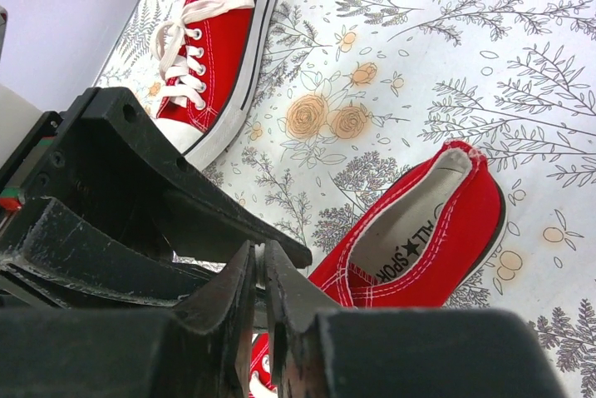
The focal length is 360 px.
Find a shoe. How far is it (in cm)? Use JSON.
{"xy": [423, 239], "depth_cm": 17.8}
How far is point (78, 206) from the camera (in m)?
0.137
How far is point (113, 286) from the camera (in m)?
0.119
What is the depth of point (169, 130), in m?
0.333
